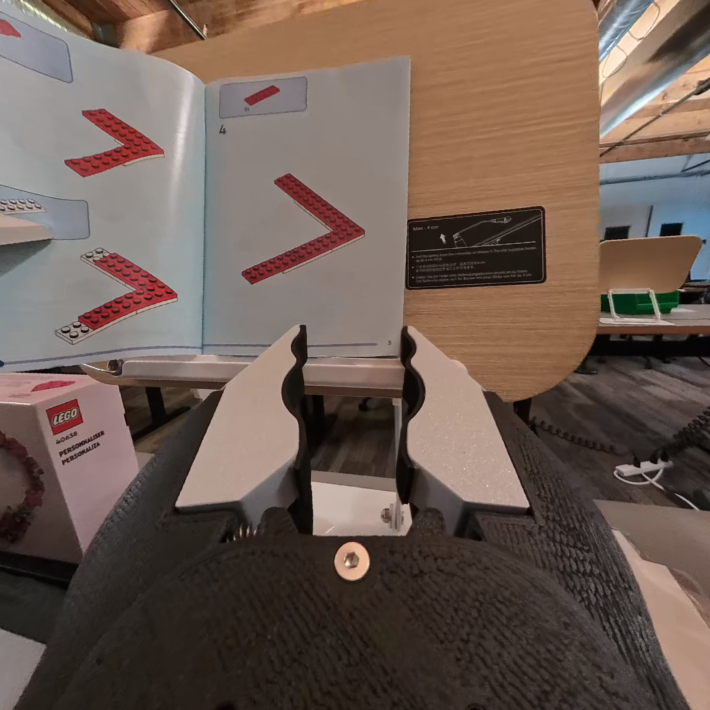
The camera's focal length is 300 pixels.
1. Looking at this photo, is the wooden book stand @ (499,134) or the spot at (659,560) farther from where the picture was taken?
spot at (659,560)
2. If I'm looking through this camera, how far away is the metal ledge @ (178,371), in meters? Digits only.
0.170
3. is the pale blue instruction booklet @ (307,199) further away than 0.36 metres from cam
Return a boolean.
False
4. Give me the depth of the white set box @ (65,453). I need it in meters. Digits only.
0.221
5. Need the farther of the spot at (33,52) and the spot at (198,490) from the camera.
spot at (33,52)
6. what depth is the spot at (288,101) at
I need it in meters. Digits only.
0.179
